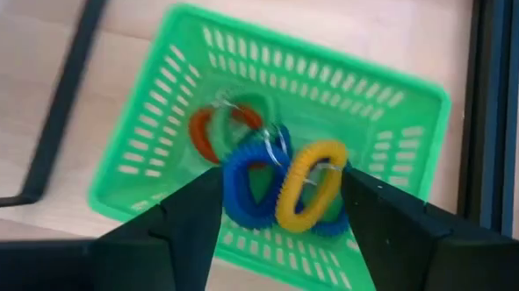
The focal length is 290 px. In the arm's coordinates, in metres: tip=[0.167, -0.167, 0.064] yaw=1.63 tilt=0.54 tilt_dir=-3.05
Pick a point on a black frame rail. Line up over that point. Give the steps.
Black frame rail: at (486, 195)
Going straight down, the gripper lands at: (280, 181)
Error right in the image ≈ 0.128 m
Error up in the image ≈ -0.010 m
Image right, in the arm's axes = (cos(yaw), sin(yaw)) = (cos(1.63), sin(1.63)) = (-0.059, 0.998)
Image up, in the arm's axes = (-sin(yaw), cos(yaw)) = (-0.998, -0.059)
Move = error right * image right + error up * image up = 0.128 * (-0.059, 0.998) + (-0.010) * (-0.998, -0.059) = (0.002, 0.128) m
Target = tip + move = (0.167, -0.167) + (0.002, 0.128) = (0.169, -0.039) m
Length of the move = sqrt(0.002^2 + 0.128^2) = 0.128 m
Lined up already (within 0.02 m)? 0.128 >= 0.02, so no
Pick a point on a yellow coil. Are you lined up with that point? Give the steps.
Yellow coil: at (327, 149)
Going straight down, the gripper lands at: (280, 181)
Error right in the image ≈ 0.028 m
Error up in the image ≈ 0.018 m
Image right, in the arm's axes = (cos(yaw), sin(yaw)) = (cos(1.63), sin(1.63)) = (-0.059, 0.998)
Image up, in the arm's axes = (-sin(yaw), cos(yaw)) = (-0.998, -0.059)
Move = error right * image right + error up * image up = 0.028 * (-0.059, 0.998) + 0.018 * (-0.998, -0.059) = (-0.020, 0.027) m
Target = tip + move = (0.167, -0.167) + (-0.020, 0.027) = (0.147, -0.140) m
Length of the move = sqrt((-0.020)^2 + 0.027^2) = 0.034 m
Lined up (within 0.02 m)? 0.034 >= 0.02, so no
